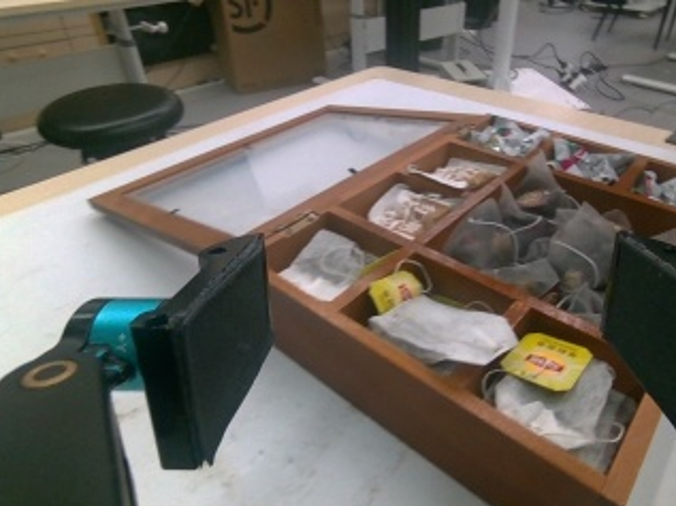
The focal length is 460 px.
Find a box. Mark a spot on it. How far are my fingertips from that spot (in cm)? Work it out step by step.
Where the fingertips would meet: at (436, 286), depth ≈ 11.4 cm
Box: at (269, 37), depth ≈ 241.0 cm
Ahead = object depth − fingertip depth = 241.0 − 11.4 = 229.6 cm
Right of the fingertips ≈ -67.4 cm
Down from the fingertips ≈ -115.1 cm
Straight-line distance = √(ahead² + right² + down²) = √(229.6² + (-67.4)² + (-115.1)²) = 265.5 cm
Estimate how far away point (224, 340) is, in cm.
7.8
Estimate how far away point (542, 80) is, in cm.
239.7
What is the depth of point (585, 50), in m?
3.110
